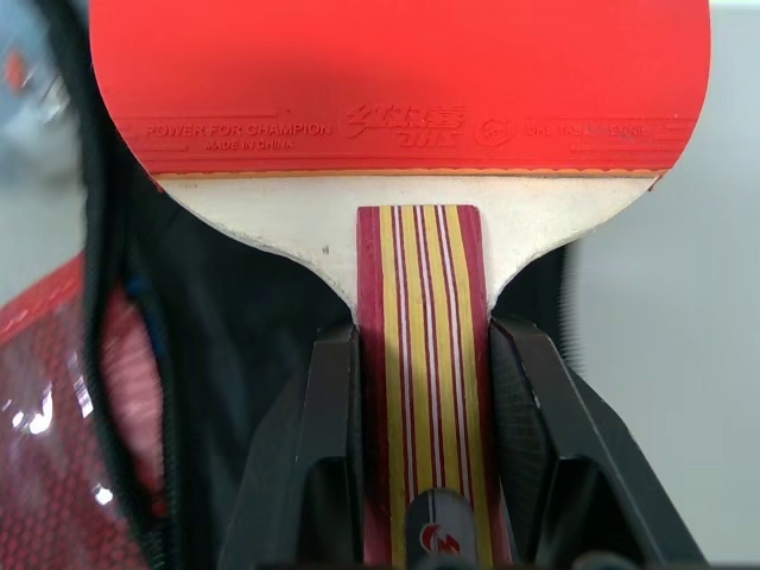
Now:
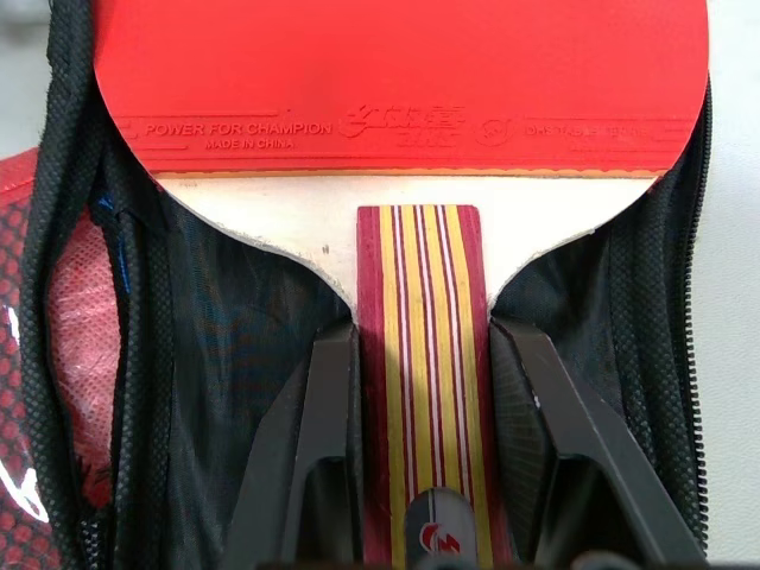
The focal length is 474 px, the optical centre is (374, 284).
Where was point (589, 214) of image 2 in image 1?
moved
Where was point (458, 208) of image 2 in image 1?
moved
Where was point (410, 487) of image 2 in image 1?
moved
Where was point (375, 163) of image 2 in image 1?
moved
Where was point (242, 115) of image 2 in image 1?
moved
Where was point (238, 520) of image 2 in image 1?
on the gripper
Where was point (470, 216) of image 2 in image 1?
moved
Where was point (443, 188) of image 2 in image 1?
moved
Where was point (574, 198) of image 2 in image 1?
moved
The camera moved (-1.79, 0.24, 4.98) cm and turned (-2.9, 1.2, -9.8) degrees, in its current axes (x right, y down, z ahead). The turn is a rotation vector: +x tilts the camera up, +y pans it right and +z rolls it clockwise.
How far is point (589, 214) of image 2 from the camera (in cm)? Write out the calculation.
Same point in image 1: it moved, so can't triangulate
Depth: about 10.2 cm
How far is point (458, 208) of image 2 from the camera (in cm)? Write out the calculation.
Same point in image 1: it moved, so can't triangulate
Depth: about 9.6 cm
